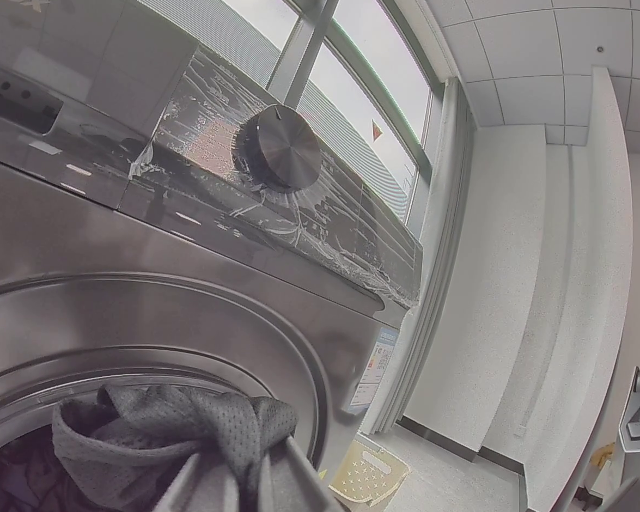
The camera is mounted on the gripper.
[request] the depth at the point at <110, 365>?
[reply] 131 millimeters.
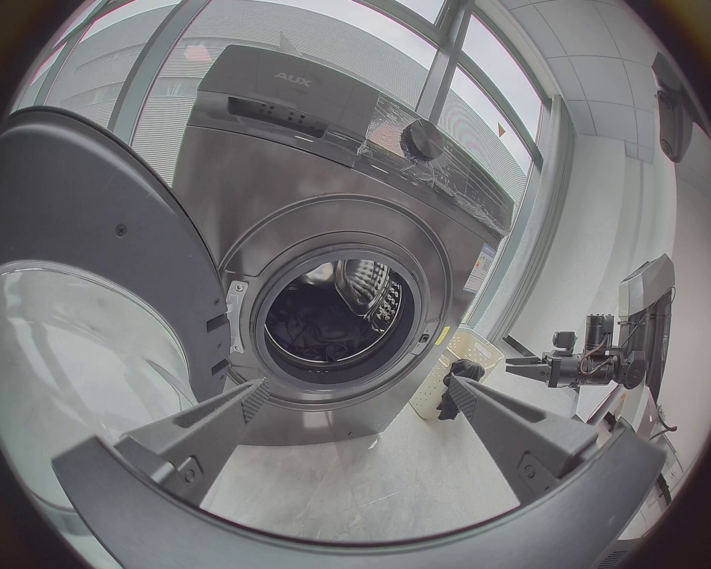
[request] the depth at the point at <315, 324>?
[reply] 492 millimeters.
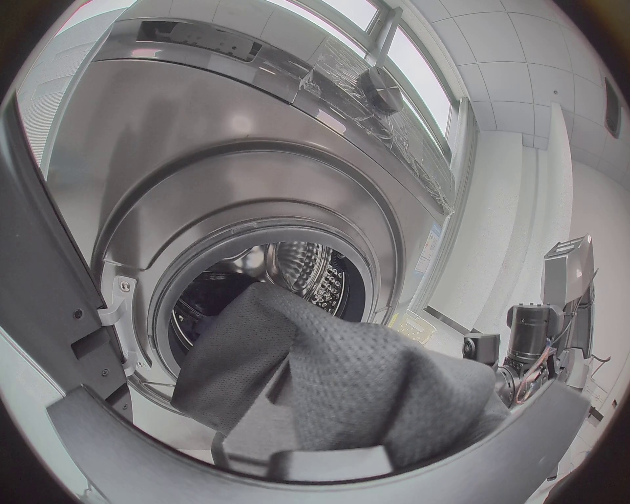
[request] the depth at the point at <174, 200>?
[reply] 108 millimeters.
